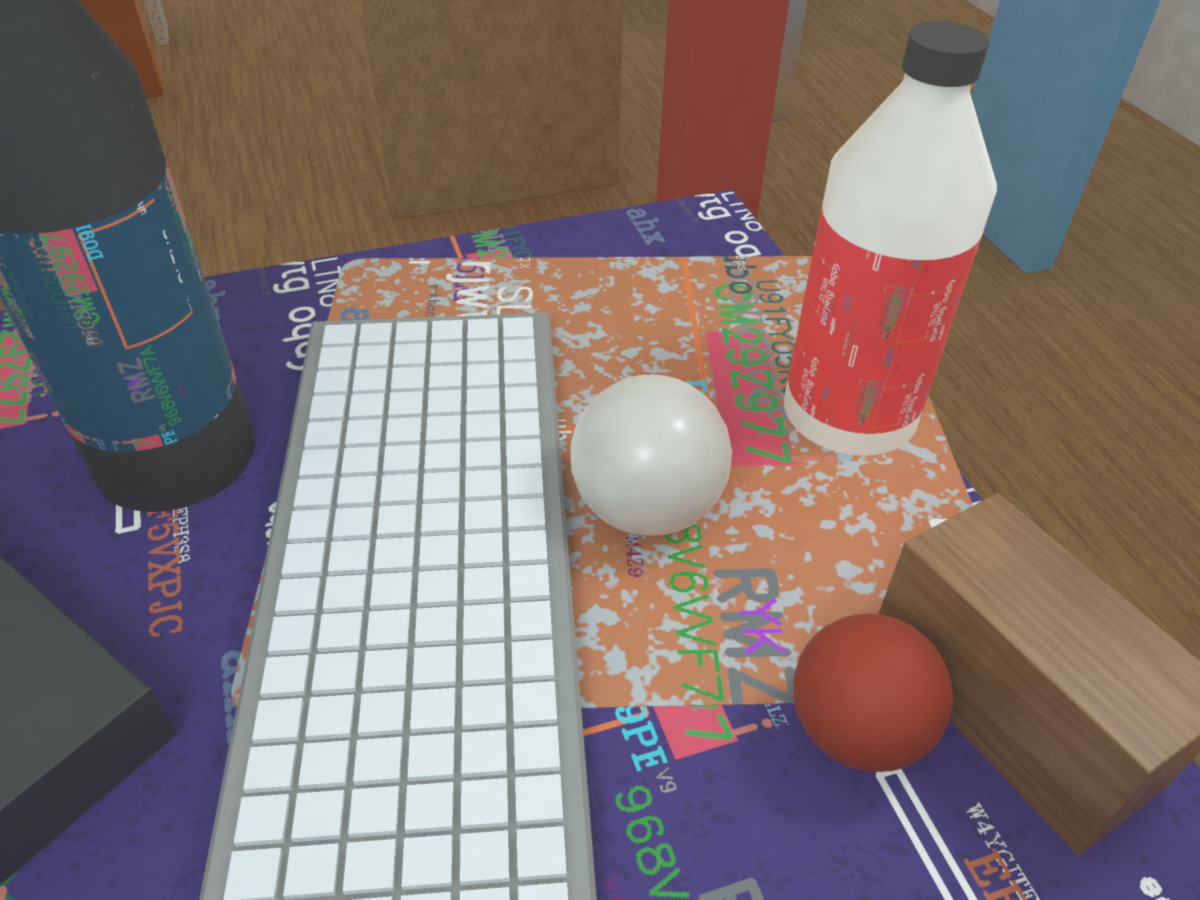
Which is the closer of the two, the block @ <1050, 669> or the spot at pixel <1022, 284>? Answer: the block @ <1050, 669>
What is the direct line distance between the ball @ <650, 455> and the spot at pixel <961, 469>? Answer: roughly 149.2 centimeters
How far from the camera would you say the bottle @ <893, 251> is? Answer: roughly 40.9 centimeters
